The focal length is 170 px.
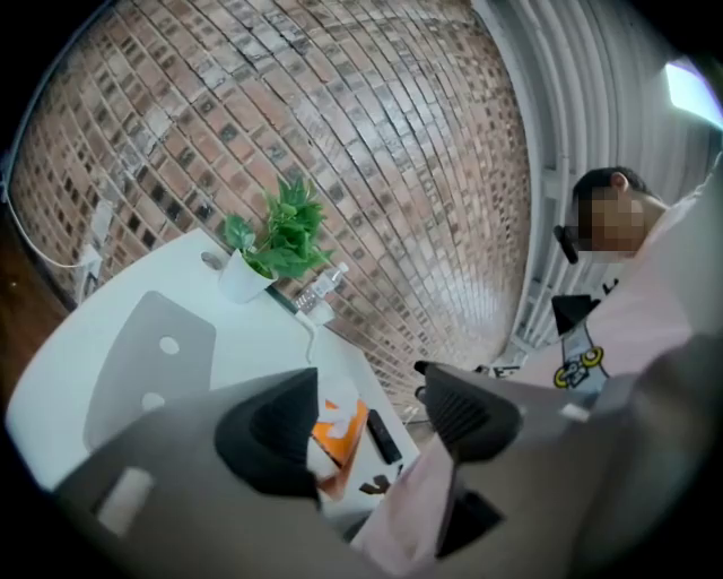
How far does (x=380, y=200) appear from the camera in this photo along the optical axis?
1.624 ft

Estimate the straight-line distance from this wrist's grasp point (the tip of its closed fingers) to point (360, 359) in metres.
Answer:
0.66

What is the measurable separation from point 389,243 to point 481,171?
578mm

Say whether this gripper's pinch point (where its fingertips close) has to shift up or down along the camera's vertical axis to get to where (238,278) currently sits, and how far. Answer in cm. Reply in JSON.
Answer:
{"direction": "up", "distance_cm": 7.4}

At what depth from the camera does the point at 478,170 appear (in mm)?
586

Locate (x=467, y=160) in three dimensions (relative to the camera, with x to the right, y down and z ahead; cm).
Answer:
(40.6, -53.1, 53.9)

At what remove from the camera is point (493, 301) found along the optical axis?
1.30 m

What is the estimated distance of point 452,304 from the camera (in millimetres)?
989

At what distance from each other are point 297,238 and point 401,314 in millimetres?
633

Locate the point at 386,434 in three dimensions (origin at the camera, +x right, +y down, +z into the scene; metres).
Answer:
(0.050, 0.380, 0.367)

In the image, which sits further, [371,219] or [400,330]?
[400,330]

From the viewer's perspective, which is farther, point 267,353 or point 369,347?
point 369,347

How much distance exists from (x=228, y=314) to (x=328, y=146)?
1.494ft

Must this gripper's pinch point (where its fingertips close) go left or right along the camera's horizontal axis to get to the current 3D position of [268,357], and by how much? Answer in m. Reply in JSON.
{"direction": "left", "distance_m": 0.191}

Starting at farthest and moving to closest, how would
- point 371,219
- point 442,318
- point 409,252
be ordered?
1. point 442,318
2. point 409,252
3. point 371,219

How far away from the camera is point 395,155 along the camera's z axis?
0.44 m

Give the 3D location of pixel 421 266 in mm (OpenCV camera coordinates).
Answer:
(233, -101, 709)

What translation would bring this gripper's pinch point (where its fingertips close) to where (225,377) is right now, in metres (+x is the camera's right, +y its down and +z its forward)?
(-0.200, 0.065, 0.066)

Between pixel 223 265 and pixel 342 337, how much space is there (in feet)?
1.70

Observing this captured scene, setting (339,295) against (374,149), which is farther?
(339,295)

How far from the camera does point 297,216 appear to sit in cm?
30.9

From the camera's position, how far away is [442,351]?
1298mm

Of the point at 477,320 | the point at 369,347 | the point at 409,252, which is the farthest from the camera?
the point at 477,320

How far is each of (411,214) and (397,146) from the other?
0.23 meters

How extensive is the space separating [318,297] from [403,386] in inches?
48.48

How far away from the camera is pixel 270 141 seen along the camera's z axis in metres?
0.30

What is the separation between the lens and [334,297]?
597 millimetres
